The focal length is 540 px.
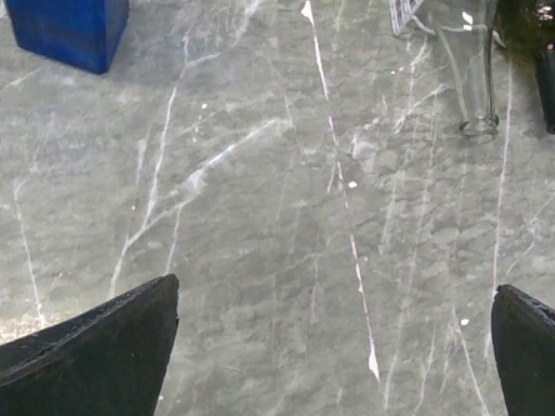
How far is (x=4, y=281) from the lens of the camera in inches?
13.69

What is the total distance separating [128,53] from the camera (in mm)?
419

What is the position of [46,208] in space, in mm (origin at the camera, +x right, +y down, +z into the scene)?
(-145, 0, 368)

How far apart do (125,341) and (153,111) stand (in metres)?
0.31

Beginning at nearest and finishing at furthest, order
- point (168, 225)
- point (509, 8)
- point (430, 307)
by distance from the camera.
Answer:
point (168, 225), point (430, 307), point (509, 8)

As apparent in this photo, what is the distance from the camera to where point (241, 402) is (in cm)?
35.6

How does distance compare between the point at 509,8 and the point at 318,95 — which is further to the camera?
the point at 509,8

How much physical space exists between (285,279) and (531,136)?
29.0 cm

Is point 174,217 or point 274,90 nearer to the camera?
point 174,217

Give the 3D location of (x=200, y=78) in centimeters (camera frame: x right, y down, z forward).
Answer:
(-5.7, -9.9, 42.8)

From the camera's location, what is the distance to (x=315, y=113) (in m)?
0.44

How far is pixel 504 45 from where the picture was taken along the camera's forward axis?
512 millimetres

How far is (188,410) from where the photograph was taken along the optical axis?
0.35 metres

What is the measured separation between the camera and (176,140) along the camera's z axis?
0.41 meters

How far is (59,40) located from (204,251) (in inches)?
6.56

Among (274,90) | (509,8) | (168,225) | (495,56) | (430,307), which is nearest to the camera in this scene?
(168,225)

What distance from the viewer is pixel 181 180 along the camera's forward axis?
397 millimetres

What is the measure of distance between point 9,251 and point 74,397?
28.6cm

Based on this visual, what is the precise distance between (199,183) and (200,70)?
9.3cm

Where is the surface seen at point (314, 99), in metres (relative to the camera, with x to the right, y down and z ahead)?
(0.032, -0.089, 0.448)

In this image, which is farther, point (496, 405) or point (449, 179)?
point (449, 179)

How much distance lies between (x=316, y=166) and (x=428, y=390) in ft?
0.63

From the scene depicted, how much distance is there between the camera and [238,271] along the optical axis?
0.39 m
